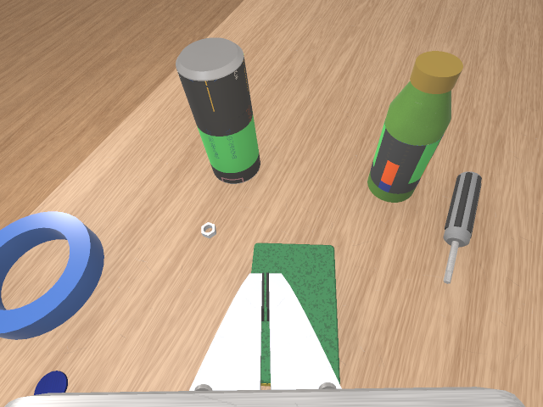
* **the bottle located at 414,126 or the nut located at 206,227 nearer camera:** the bottle
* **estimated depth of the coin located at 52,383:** 242 mm
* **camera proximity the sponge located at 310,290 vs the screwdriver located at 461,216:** the sponge
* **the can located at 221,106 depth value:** 249 mm
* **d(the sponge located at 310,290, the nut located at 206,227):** 126 mm
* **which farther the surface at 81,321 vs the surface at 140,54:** the surface at 140,54
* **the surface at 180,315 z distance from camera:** 265 mm
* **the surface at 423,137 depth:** 237 mm
